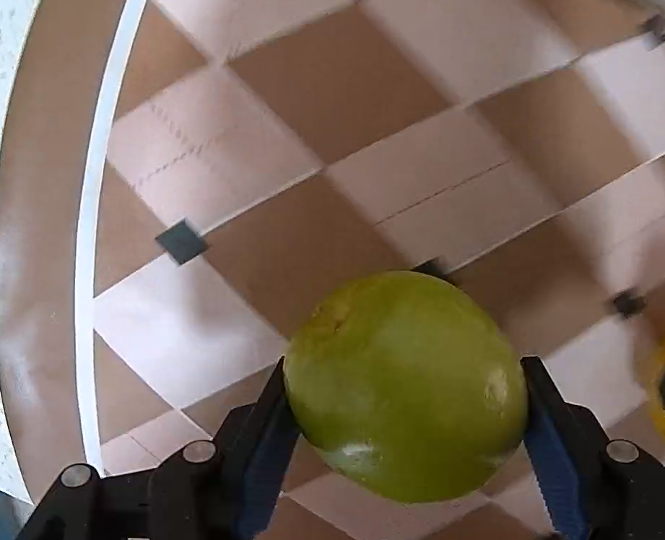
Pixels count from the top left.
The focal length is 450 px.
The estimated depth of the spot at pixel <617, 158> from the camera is 13.8 cm.
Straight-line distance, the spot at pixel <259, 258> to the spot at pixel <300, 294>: 1.7 cm.
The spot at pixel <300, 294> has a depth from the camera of 14.4 cm.
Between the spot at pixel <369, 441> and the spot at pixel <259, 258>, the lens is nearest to the spot at pixel <369, 441>.
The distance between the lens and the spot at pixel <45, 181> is 13.6 cm.
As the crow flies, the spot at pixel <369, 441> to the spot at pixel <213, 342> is 8.2 cm.
